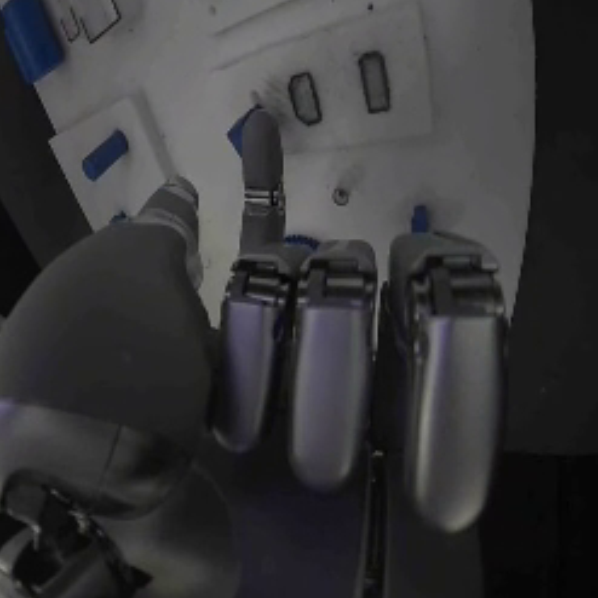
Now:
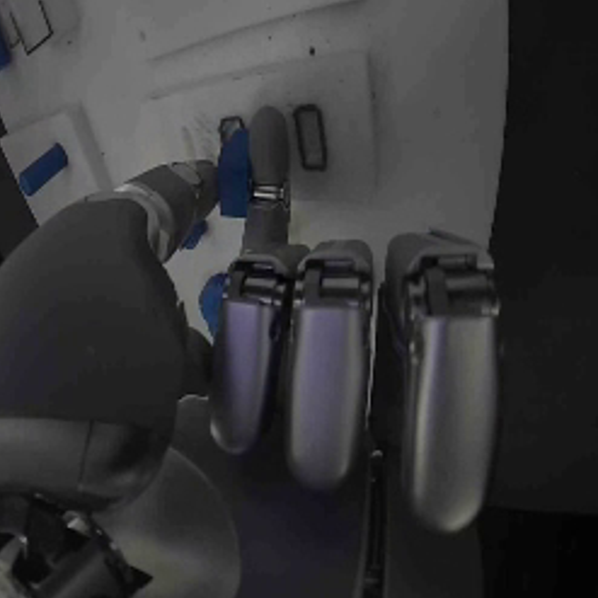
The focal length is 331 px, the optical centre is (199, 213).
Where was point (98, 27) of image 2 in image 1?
[162, 11]
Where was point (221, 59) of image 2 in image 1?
[287, 25]
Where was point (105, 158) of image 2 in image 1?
[166, 140]
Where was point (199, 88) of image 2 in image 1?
[269, 52]
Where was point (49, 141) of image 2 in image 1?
[109, 129]
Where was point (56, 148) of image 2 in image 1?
[116, 135]
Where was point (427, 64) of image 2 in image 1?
[467, 7]
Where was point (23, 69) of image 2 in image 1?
[77, 65]
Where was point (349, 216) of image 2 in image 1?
[410, 157]
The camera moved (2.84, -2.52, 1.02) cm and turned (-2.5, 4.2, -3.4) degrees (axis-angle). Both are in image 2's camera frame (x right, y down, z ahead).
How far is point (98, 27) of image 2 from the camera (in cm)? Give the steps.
Match in image 1: (162, 11)
Lens distortion: too large to triangulate
Depth: about 17.7 cm
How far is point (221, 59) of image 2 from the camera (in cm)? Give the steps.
Match in image 1: (287, 25)
Lens distortion: too large to triangulate
Depth: about 14.5 cm
